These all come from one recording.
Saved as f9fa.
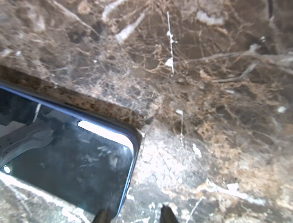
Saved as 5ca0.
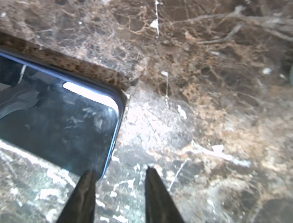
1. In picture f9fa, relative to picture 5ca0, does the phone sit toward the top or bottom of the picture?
bottom
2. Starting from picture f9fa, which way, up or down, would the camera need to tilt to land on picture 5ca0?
down
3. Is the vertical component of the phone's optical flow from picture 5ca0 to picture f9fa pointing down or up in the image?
down
